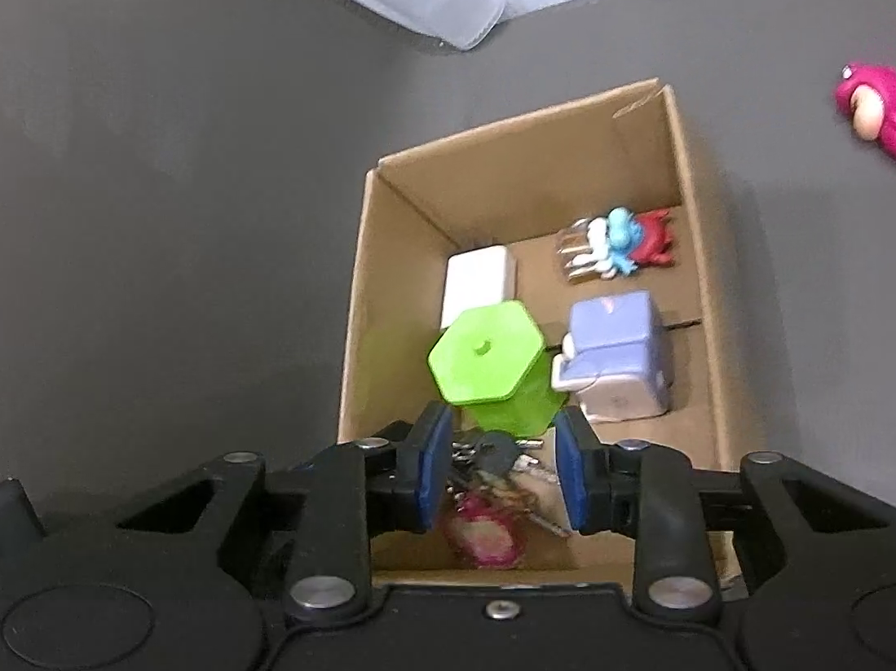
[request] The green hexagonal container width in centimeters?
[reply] 5.2 cm.
